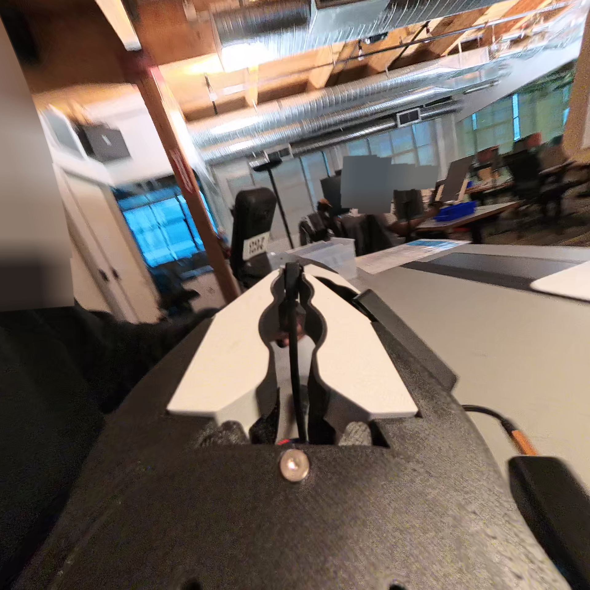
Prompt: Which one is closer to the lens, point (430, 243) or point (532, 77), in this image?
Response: Point (430, 243)

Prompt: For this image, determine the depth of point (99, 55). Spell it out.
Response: Two thousand four hundred seventy-one millimetres

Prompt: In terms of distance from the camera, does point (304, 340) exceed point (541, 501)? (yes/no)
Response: Yes

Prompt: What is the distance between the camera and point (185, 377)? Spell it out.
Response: Seventy-three millimetres

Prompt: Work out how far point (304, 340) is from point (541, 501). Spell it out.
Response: Three hundred eighteen millimetres

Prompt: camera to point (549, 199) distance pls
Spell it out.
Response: Three thousand one hundred fifty-seven millimetres

